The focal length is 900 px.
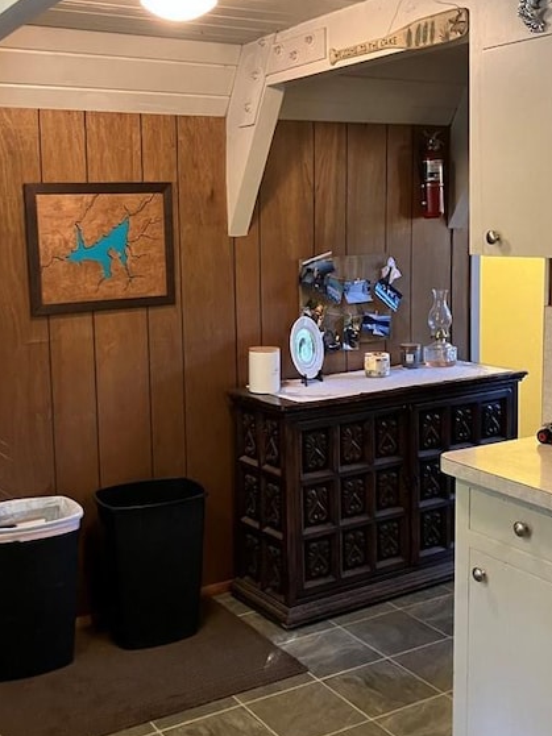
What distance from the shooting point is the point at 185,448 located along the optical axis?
12.2 ft

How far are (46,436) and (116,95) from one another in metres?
1.30

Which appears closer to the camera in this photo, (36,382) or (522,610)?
(522,610)

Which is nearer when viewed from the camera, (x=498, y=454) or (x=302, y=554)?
(x=498, y=454)

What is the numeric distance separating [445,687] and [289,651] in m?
0.59

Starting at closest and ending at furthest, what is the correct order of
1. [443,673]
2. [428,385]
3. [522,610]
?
1. [522,610]
2. [443,673]
3. [428,385]

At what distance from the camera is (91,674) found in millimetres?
3132

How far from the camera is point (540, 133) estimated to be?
2.24 meters

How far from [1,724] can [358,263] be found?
2.35 metres

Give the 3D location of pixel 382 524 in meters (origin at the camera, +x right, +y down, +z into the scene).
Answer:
(0.44, 0.64, 3.74)

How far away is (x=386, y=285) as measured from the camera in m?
4.11

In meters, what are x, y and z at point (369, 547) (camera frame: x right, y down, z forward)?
(0.38, 0.73, 3.71)

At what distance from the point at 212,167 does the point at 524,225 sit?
1.64m

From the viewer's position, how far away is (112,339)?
347cm

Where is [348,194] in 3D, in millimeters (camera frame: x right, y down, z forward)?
(320, -770, 3986)

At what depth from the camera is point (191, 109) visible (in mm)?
3530

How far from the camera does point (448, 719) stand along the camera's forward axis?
285 cm

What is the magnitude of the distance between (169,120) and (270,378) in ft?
3.59

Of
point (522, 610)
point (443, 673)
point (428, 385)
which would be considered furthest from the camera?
point (428, 385)

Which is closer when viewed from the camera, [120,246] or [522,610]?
[522,610]

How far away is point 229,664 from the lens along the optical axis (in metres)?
3.20

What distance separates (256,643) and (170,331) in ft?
4.07

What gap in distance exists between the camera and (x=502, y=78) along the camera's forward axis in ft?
7.59
